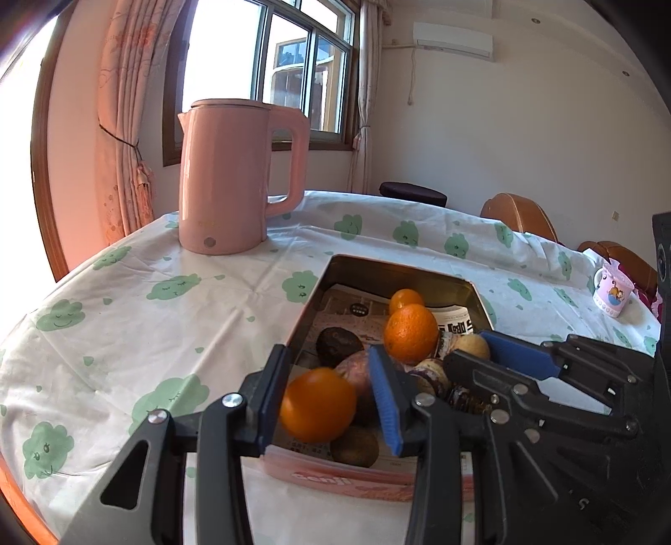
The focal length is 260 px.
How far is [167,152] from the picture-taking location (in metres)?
0.762

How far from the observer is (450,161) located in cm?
204.5

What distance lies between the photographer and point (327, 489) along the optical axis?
104 mm

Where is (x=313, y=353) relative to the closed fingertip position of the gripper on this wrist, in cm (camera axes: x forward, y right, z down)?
(6.7, -1.1, 1.7)

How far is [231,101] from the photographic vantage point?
9.34 inches

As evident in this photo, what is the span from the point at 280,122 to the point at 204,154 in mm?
111

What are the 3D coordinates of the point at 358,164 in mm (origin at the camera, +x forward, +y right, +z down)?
(2161, 276, -1121)

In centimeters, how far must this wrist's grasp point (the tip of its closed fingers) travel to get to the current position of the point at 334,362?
4.6

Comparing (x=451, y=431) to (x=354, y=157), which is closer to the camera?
(x=451, y=431)

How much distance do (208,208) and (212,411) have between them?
0.297 meters

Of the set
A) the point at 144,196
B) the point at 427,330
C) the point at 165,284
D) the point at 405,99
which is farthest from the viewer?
the point at 405,99

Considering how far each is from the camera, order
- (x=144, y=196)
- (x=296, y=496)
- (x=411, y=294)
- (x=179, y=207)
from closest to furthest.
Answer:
(x=296, y=496), (x=411, y=294), (x=179, y=207), (x=144, y=196)

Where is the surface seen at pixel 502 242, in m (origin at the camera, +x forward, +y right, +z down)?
(0.396, 0.326, -0.084)

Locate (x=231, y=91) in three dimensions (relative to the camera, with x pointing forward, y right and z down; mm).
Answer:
(975, -505, -1019)

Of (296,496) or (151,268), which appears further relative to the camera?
(151,268)

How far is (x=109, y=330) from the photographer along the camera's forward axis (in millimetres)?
177

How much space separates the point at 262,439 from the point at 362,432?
7.4 centimetres

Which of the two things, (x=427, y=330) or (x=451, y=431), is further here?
(x=427, y=330)

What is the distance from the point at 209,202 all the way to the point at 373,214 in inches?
10.21

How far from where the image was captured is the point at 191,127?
249 mm

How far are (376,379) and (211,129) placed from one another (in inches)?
12.73

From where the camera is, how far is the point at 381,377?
9.4 cm

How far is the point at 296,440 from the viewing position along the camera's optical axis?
133 mm

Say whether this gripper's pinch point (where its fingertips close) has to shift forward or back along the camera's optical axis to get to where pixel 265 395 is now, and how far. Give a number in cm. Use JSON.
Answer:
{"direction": "back", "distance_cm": 5.0}

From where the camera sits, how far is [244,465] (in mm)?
116

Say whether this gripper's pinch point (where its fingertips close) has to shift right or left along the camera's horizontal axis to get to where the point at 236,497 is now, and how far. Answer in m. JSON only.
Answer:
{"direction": "left", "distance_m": 0.021}

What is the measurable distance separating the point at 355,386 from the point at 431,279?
158 mm
